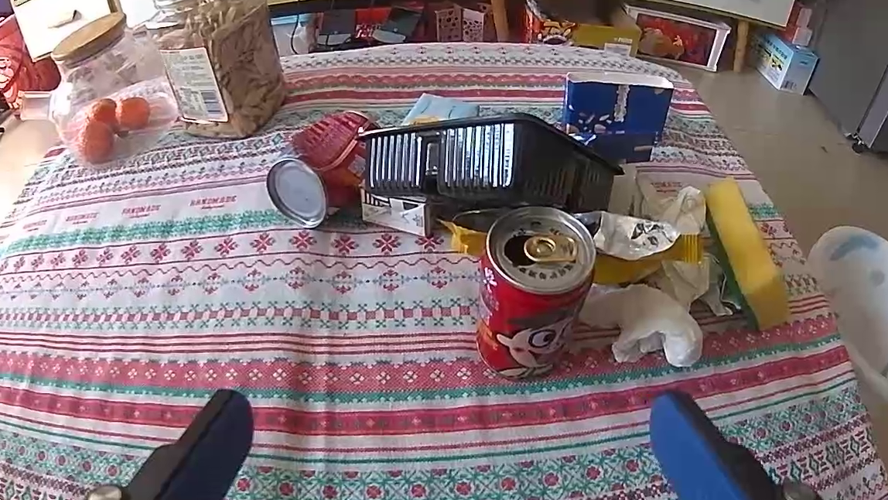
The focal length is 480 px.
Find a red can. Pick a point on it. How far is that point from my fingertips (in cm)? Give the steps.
Where the fingertips would meet: pixel (448, 384), depth ≈ 13.1 cm
Red can: pixel (533, 294), depth ≈ 19.0 cm
Forward = object depth − fingertip depth = 19.0 − 13.1 = 5.9 cm
Right of the fingertips ≈ 3.4 cm
Down from the fingertips ≈ -2.1 cm
Straight-line distance = √(forward² + right² + down²) = √(5.9² + 3.4² + (-2.1)²) = 7.1 cm
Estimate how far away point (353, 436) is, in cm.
22.8
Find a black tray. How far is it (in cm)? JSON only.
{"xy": [486, 156], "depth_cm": 19.8}
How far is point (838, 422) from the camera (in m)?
0.225
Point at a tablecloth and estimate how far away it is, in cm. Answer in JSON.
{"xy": [355, 315], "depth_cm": 27.8}
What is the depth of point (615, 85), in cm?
34.8
